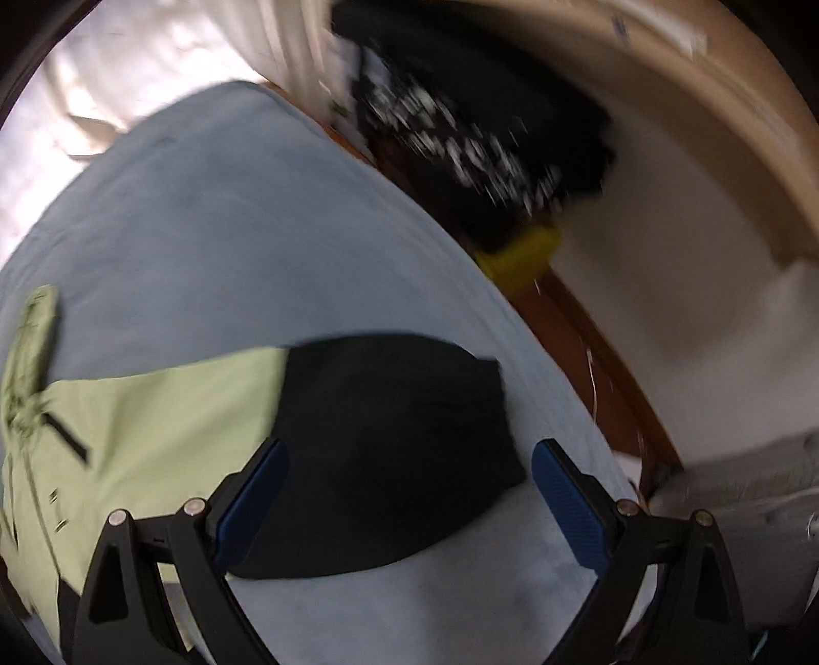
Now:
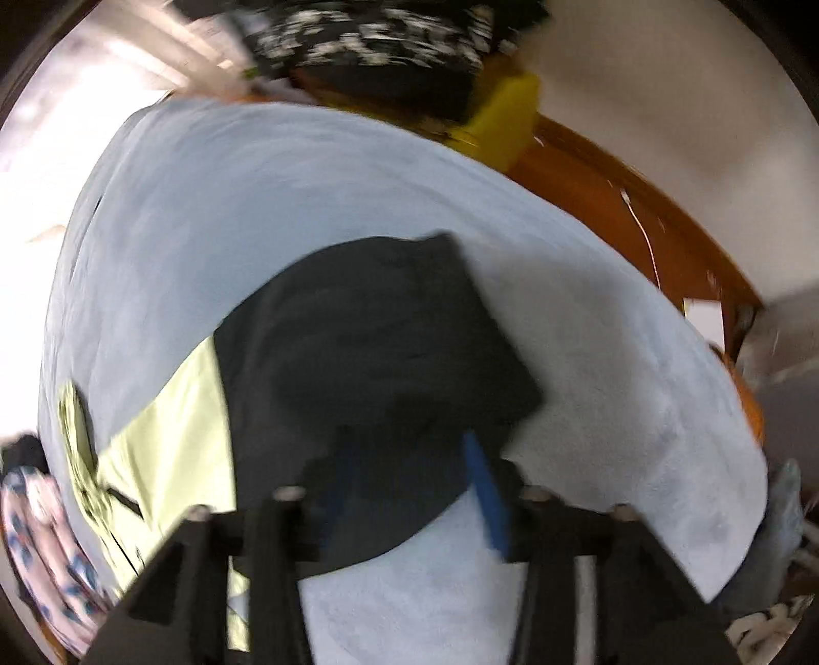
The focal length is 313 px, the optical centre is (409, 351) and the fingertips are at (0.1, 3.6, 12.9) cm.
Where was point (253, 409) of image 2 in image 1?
[305, 428]
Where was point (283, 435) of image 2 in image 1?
[330, 459]
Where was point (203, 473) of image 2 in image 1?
[204, 462]
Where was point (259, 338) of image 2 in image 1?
[341, 375]
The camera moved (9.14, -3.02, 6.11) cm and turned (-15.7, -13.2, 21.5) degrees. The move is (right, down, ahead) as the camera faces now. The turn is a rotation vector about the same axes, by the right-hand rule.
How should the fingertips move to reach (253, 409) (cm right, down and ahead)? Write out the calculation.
Match in image 1: (305, 428)
Lens distortion: too large to triangulate
Depth ≈ 18.0 cm
Right of the camera ≈ -10.0 cm
Down from the camera ≈ 3.8 cm
Offset = (right, down, depth) - fingertips = (-10.0, 3.8, 18.0) - (0.1, 3.6, 12.9) = (-10.1, 0.2, 5.1) cm
Would closing now pinch that exact spot? no
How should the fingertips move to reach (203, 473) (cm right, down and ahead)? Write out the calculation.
Match in image 1: (204, 462)
Lens distortion: too large to triangulate
Depth ≈ 20.3 cm
Right of the camera ≈ -17.1 cm
Down from the camera ≈ 10.1 cm
Offset = (right, down, depth) - fingertips = (-17.1, 10.1, 20.3) - (0.1, 3.6, 12.9) = (-17.2, 6.5, 7.4) cm
Would closing now pinch that exact spot? no
